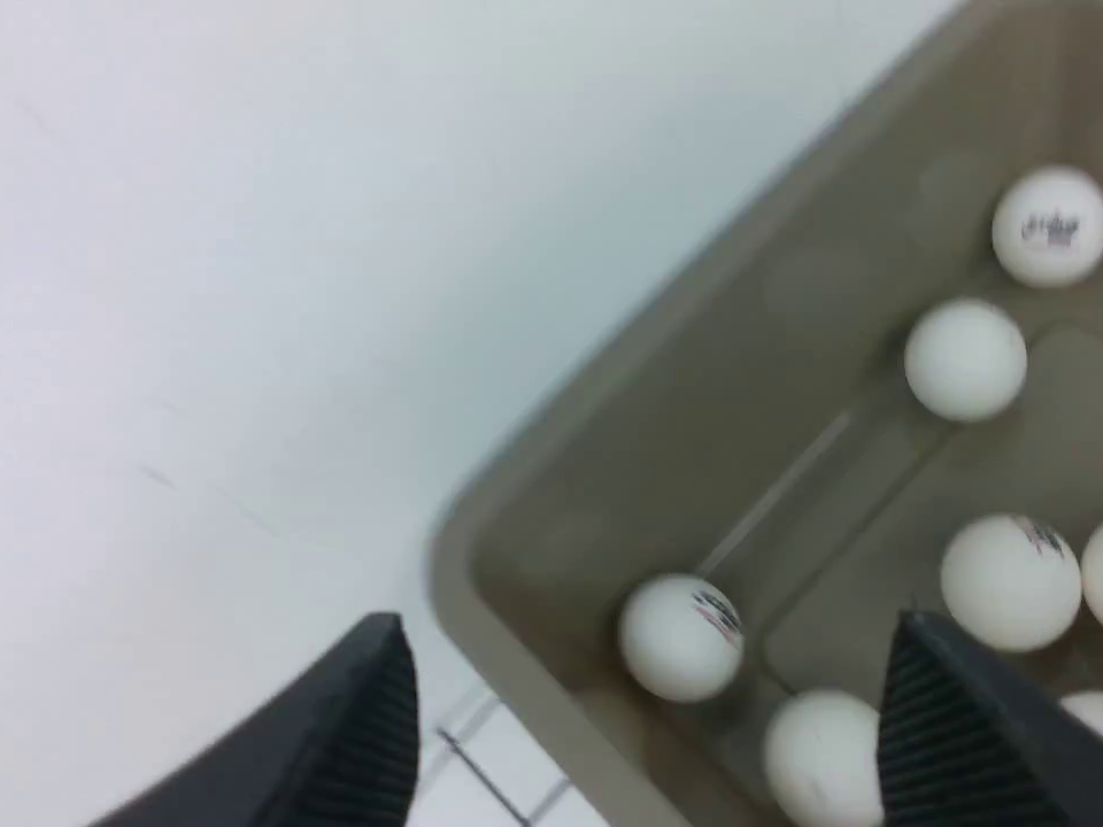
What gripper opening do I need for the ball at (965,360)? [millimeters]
40 millimeters
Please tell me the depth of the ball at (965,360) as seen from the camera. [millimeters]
350 millimeters
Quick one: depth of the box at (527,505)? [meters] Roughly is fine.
0.31 meters
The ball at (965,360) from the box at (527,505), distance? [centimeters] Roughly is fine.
16 centimeters
